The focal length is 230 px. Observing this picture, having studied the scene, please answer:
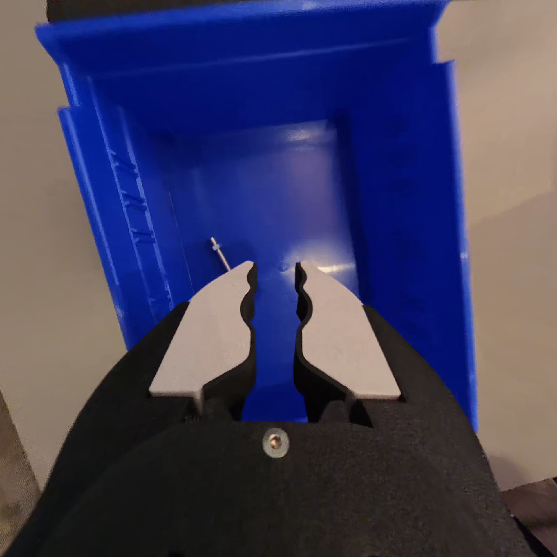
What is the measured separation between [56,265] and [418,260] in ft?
1.034

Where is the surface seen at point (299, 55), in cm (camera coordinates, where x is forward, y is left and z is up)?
(14.7, -1.3, 14.1)

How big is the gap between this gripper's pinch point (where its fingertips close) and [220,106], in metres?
0.136

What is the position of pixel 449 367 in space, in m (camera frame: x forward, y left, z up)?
(0.177, -0.129, -0.067)

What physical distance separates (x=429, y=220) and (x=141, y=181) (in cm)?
21.0

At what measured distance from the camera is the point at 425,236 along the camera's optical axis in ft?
0.570

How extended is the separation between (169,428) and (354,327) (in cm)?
6.3

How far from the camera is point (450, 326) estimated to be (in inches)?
6.67

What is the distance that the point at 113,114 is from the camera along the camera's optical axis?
0.152m

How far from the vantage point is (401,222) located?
19.3 centimetres

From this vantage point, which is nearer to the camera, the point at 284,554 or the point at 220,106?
the point at 284,554

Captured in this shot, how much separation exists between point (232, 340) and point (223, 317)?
1.3 centimetres

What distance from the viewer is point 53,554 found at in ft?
0.118

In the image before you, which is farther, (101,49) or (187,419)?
(101,49)

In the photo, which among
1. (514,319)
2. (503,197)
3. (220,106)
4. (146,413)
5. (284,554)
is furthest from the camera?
(514,319)

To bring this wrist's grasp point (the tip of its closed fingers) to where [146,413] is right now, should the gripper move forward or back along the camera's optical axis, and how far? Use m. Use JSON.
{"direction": "back", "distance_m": 0.087}

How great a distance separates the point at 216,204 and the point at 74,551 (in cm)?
22.0

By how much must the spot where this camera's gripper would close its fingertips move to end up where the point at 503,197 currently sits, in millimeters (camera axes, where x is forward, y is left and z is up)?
(114, -249, 82)

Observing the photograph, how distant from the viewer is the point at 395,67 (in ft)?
0.545

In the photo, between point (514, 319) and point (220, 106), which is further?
point (514, 319)

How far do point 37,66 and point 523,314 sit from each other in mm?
547

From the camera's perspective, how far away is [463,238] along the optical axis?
14.8cm

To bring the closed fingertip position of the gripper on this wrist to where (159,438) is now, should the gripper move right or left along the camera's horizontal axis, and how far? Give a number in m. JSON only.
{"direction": "left", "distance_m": 0.024}

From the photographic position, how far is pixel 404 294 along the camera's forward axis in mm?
207

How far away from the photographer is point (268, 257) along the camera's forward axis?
235 millimetres

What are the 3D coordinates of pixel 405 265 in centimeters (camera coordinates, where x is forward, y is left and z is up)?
(19.9, -10.8, 1.1)

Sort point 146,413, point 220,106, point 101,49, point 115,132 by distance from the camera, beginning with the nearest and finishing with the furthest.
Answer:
point 146,413
point 101,49
point 115,132
point 220,106
